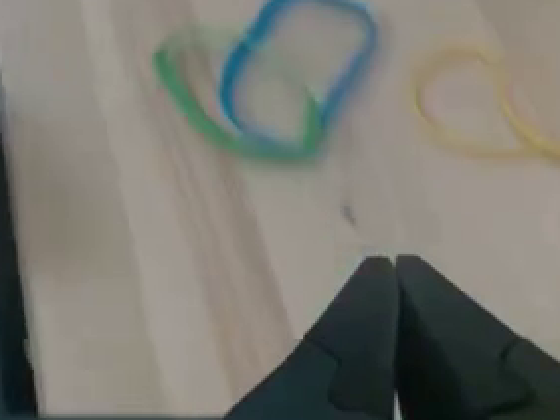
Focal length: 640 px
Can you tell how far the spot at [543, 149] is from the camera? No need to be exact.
183 mm.
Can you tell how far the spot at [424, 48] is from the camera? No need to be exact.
206 mm.
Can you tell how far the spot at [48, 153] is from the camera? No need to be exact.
253 mm.
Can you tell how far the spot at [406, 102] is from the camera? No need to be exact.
203 mm.
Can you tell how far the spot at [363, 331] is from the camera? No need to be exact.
75 mm.
